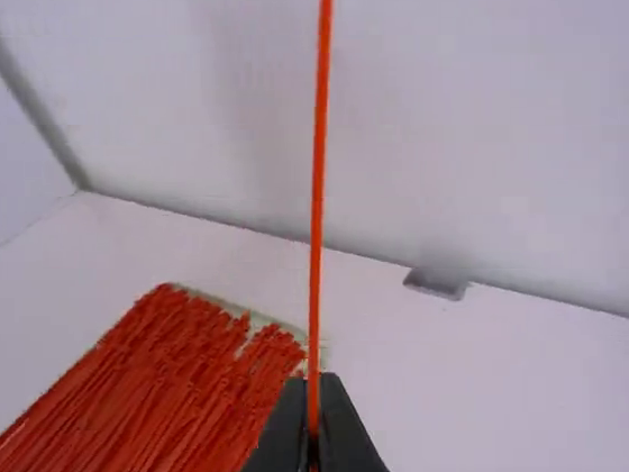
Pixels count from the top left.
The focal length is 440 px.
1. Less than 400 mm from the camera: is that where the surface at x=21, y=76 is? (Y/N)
N
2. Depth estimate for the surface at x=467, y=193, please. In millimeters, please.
Looks like 424 mm.
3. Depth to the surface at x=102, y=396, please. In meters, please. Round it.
Depth: 0.44 m.
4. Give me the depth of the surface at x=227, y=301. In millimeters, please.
Around 516 mm.
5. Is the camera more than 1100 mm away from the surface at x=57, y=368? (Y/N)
N
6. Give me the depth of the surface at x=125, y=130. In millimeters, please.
Roughly 693 mm from the viewpoint.
